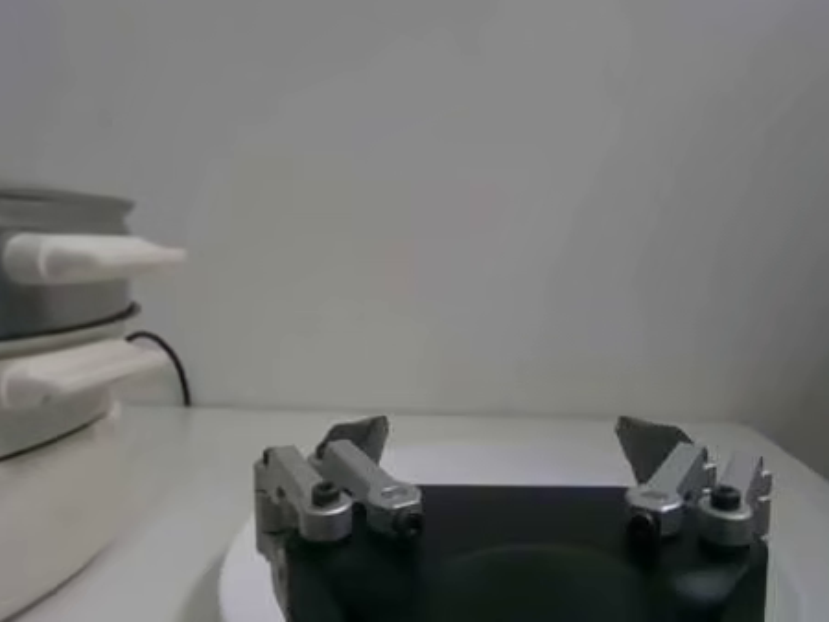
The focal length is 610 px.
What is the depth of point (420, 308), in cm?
68.1
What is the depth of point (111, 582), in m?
0.34
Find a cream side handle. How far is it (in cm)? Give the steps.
Pixel: (46, 258)
Edges: (2, 259), (185, 259)
Size in pixels = 185 − 2 = 183 px
True size ≈ 9.1 cm
Distance from the camera = focal length × true size ÷ size in pixels = 610 × 9.1 ÷ 183 = 30.3 cm
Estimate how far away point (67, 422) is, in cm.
32.6
